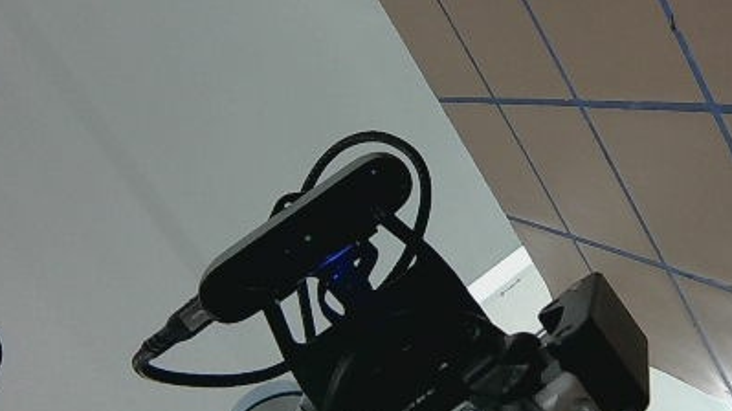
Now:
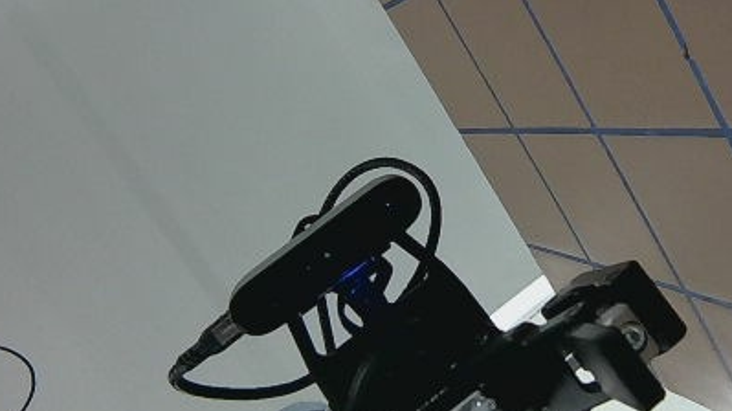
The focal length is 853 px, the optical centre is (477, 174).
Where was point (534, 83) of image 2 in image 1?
[516, 53]
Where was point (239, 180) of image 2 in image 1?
[214, 148]
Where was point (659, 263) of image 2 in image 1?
[641, 239]
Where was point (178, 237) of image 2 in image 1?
[152, 205]
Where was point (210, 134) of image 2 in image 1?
[184, 100]
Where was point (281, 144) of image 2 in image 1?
[258, 111]
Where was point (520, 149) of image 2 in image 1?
[501, 120]
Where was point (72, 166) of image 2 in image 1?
[42, 131]
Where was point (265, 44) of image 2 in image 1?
[241, 9]
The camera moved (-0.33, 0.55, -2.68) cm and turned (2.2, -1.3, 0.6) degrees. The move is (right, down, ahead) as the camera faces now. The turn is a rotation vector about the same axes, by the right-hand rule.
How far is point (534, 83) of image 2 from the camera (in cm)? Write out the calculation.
Same point in image 1: (516, 53)
Lens distortion: small
Corrected for the turn = (516, 53) rotated by (-2.2, 1.3, -0.6) degrees = (534, 86)
Parallax in y = 86 - 83 = 3 px, too small to triangulate
Depth ≈ 106.7 cm
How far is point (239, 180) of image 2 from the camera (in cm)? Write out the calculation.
Same point in image 1: (214, 148)
Lens distortion: small
Corrected for the turn = (214, 148) rotated by (-2.2, 1.3, -0.6) degrees = (235, 183)
Parallax in x = 235 - 239 = -4 px, too small to triangulate
Depth ≈ 217.1 cm
